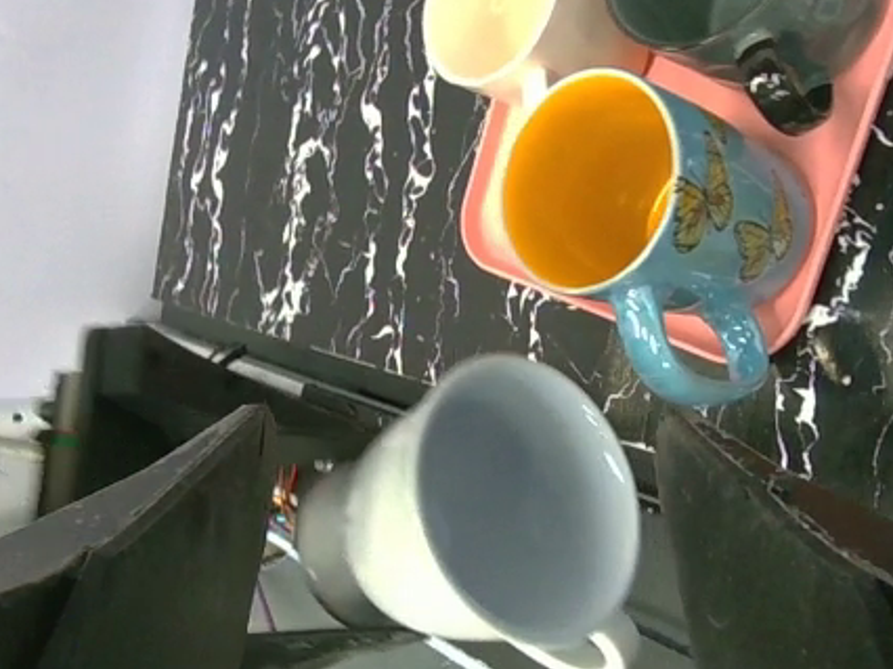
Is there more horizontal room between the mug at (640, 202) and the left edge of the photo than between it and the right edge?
yes

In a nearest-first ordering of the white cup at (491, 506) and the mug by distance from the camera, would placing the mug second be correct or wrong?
correct

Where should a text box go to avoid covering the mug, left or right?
left

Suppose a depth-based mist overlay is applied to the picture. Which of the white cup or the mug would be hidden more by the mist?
the mug

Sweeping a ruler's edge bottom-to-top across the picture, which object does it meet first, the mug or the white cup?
the white cup

